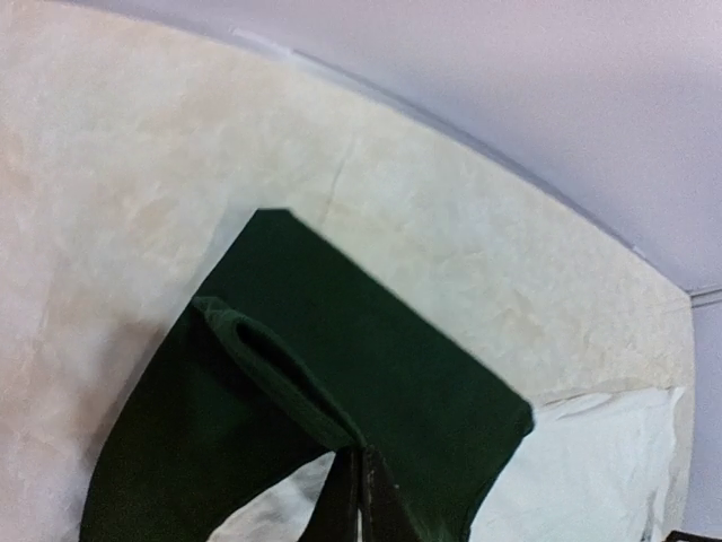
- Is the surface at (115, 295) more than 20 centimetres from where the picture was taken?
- No.
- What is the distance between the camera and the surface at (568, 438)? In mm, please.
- 264 millimetres.
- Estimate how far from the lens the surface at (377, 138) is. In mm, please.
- 241 millimetres.
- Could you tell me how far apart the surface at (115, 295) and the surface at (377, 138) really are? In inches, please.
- 7.1 inches.
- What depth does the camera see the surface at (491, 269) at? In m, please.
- 0.260 metres.
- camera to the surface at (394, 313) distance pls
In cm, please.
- 21.1 centimetres.
